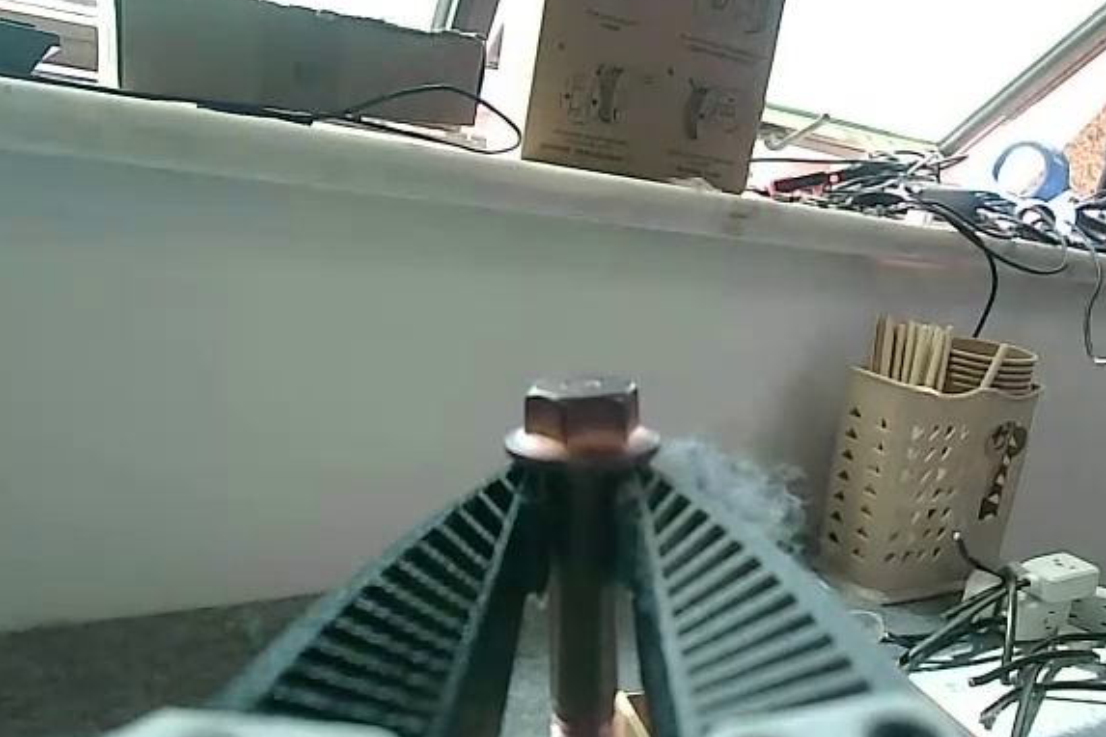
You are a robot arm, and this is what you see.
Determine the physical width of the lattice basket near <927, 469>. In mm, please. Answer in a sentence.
In reality, the lattice basket near <927, 469> is 146 millimeters wide.
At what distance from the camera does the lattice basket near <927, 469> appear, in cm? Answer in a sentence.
The z-distance from the camera to the lattice basket near <927, 469> is 61.7 centimeters.
